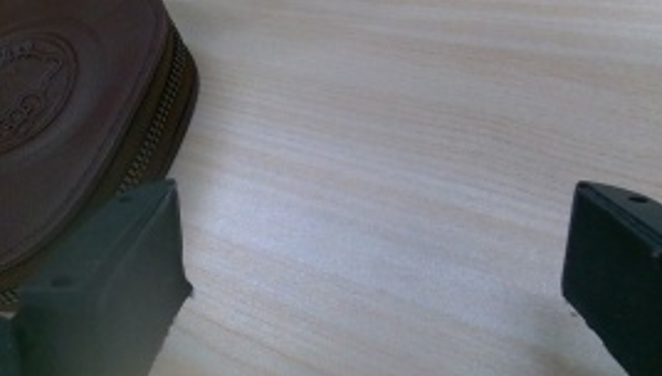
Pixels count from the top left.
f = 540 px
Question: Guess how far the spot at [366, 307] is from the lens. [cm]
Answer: Approximately 13.7 cm

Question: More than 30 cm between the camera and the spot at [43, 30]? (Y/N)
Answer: N

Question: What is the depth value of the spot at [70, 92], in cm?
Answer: Approximately 15.5 cm

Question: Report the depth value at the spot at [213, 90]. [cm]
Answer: Approximately 18.0 cm

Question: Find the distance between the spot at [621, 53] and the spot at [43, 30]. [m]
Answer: Approximately 0.178 m

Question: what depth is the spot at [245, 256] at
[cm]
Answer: Approximately 15.1 cm

